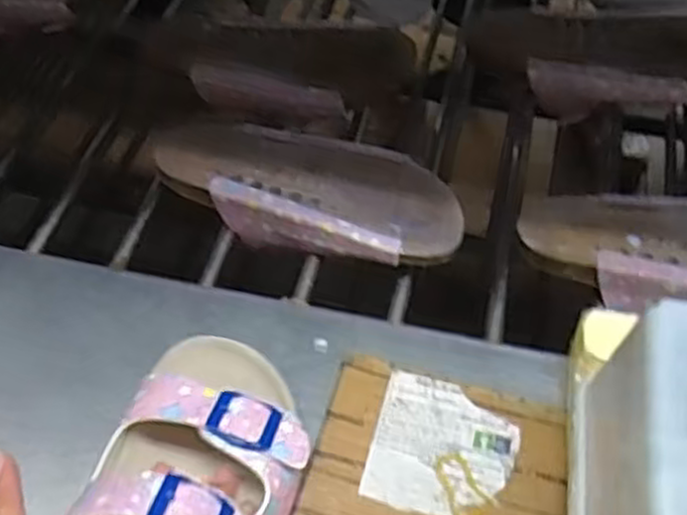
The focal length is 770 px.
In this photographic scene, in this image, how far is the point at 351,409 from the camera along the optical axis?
0.407 m

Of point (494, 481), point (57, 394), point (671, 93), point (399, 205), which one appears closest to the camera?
point (494, 481)

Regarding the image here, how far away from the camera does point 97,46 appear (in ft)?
2.171

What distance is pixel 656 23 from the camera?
61.8 cm

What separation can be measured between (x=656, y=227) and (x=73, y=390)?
1.229ft

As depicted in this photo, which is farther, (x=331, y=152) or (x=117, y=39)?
(x=117, y=39)

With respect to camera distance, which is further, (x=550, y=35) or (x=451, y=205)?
(x=550, y=35)

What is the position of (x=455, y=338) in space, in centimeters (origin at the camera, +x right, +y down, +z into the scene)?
(6.4, 4.7, 44.5)

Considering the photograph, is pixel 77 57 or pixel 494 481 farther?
pixel 77 57

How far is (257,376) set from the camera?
40.7cm

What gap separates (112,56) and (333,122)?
8.14 inches

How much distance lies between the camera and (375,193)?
1.710 ft

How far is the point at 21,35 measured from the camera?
26.09 inches

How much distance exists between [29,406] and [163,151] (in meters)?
0.206

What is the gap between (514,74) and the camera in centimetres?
64.4

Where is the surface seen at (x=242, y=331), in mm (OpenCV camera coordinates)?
(-57, 42, 438)

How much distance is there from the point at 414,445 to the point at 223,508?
11.6cm

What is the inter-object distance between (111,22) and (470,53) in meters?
0.314

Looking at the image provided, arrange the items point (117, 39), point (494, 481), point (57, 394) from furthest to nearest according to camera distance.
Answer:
point (117, 39)
point (57, 394)
point (494, 481)

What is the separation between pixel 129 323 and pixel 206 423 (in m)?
0.111

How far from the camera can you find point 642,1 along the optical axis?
0.669m

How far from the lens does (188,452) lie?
388 millimetres

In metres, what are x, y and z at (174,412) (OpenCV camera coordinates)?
(-0.081, 0.074, 0.366)
